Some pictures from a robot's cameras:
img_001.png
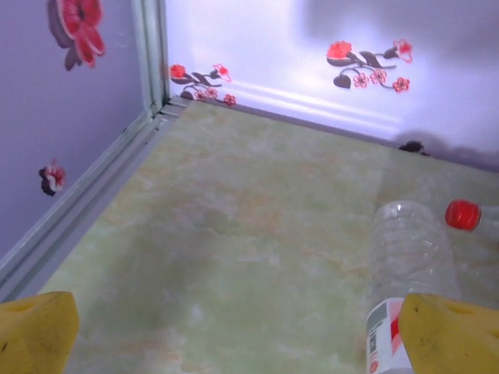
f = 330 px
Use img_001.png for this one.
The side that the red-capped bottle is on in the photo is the right.
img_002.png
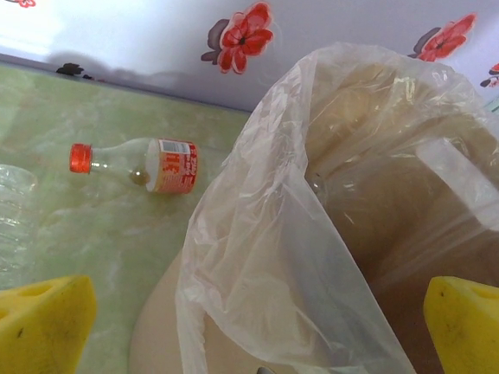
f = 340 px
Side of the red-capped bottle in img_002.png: left.
